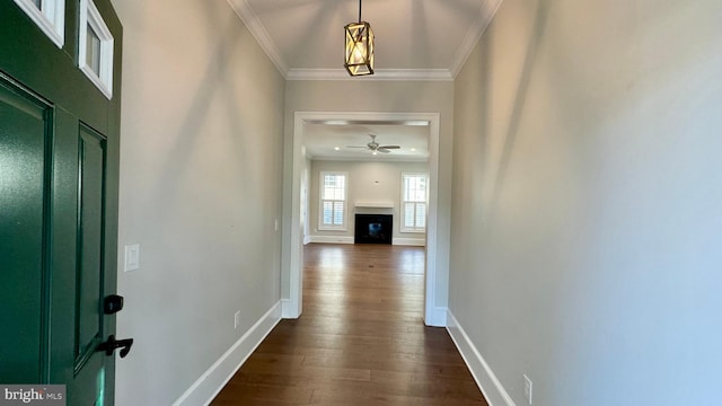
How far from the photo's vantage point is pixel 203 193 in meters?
2.05

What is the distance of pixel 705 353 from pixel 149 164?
2.08 m

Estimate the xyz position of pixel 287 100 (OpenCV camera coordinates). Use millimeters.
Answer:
(-845, -1168, 3689)

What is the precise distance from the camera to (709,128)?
0.78 metres

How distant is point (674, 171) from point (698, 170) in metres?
0.07

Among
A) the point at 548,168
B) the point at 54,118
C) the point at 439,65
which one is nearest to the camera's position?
the point at 54,118

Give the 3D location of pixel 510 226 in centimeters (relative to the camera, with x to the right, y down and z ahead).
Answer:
(92, 14, 199)

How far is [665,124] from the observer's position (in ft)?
2.97

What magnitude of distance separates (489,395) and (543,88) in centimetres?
198

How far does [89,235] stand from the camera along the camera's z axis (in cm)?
89

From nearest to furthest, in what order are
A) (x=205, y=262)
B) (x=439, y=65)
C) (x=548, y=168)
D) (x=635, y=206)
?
1. (x=635, y=206)
2. (x=548, y=168)
3. (x=205, y=262)
4. (x=439, y=65)

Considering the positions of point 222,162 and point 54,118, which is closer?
point 54,118

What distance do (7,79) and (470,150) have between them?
9.32 ft

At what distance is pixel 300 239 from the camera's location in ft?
12.4

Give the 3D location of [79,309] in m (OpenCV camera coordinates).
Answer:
(-0.71, 0.27, 0.82)

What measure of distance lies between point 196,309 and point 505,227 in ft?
6.61

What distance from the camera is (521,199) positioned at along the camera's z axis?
1.84 metres

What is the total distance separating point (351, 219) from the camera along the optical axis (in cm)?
1075

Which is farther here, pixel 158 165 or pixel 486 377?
pixel 486 377

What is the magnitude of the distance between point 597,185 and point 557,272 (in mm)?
453

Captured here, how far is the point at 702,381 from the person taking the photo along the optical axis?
31.1 inches

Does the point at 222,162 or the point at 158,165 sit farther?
the point at 222,162

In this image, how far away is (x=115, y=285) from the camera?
3.61 feet
